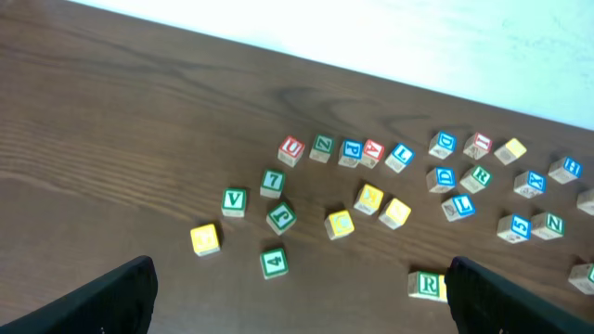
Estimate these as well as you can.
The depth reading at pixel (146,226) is 0.410 meters.
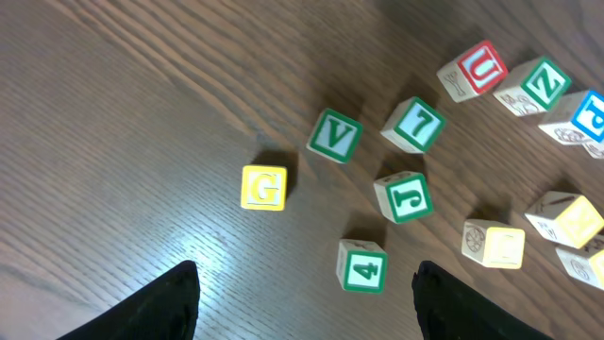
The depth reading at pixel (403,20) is 0.246 meters.
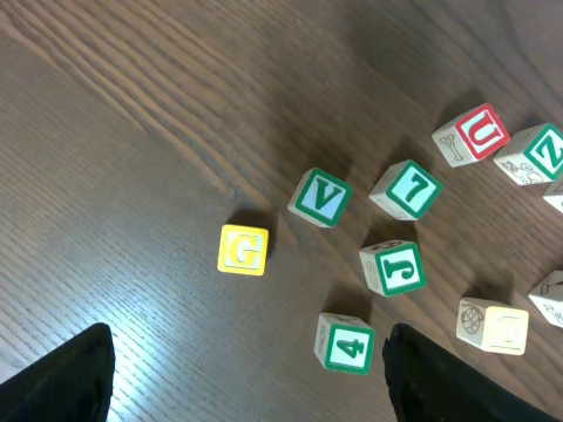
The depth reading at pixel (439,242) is 0.295 meters.
